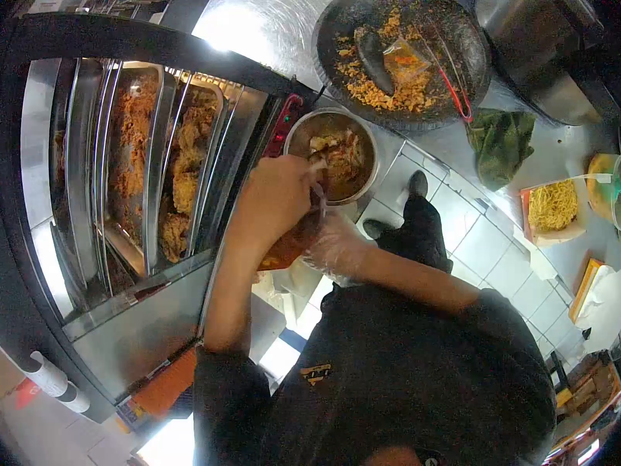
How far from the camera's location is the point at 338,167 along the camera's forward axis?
0.443 m

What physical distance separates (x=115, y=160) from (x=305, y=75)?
46.3 centimetres

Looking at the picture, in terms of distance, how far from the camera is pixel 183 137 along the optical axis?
339 mm

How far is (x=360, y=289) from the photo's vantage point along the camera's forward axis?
1.011ft

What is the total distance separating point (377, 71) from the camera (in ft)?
1.131

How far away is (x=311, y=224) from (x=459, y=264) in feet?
4.163

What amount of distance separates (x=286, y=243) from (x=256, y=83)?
0.305 meters

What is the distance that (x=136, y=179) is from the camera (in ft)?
1.149

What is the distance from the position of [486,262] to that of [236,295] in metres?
1.439

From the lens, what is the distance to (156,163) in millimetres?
294

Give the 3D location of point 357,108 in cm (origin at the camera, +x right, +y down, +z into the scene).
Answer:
(8.5, -22.1, 37.8)

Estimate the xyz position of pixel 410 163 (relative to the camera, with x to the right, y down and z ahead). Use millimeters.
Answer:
(533, -367, 1159)

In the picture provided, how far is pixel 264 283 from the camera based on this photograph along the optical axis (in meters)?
0.653

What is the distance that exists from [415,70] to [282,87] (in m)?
0.252

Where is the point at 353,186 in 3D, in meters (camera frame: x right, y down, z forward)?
(0.086, -0.092, 0.468)

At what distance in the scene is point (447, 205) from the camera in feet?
3.711

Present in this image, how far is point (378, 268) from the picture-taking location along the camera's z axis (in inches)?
12.53
